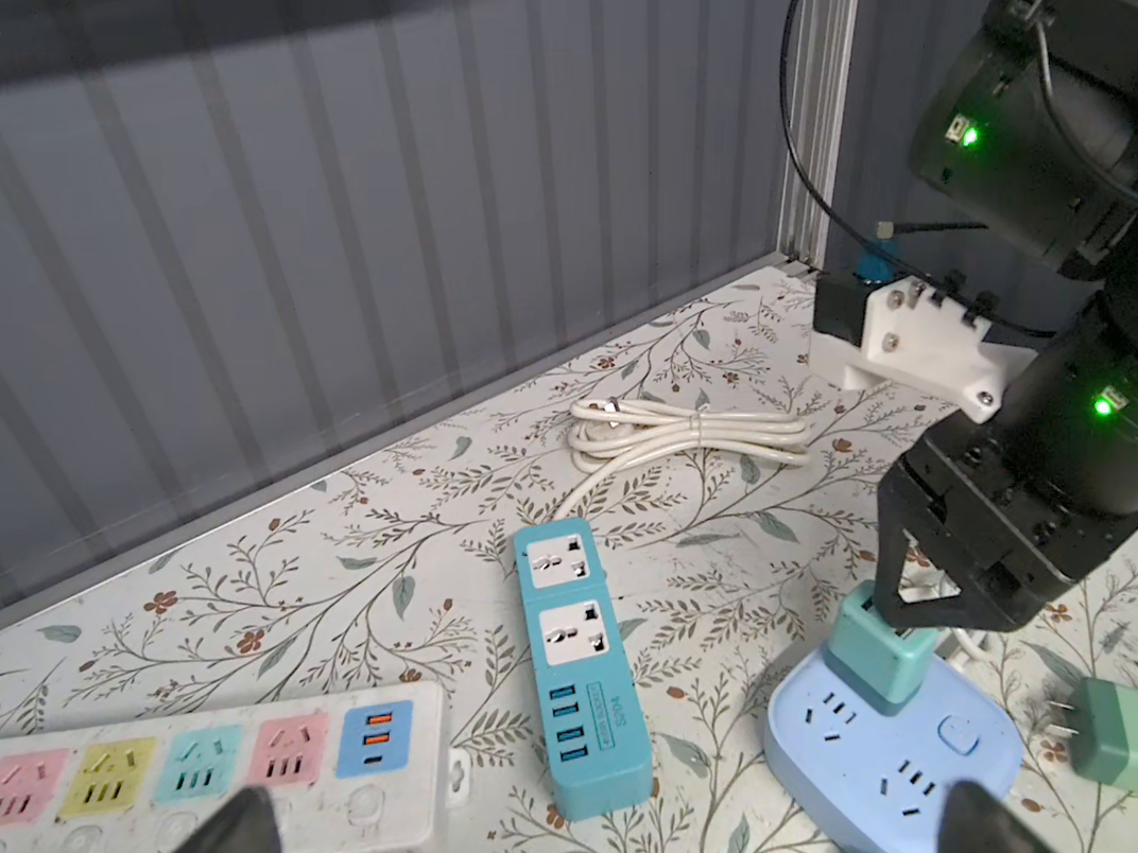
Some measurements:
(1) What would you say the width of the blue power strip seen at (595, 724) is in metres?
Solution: 0.048 m.
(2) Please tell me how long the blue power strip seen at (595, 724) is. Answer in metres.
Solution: 0.159 m.
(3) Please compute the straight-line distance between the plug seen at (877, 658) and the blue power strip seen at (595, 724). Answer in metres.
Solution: 0.137 m.
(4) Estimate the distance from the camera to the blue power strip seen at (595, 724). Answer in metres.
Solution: 0.349 m.
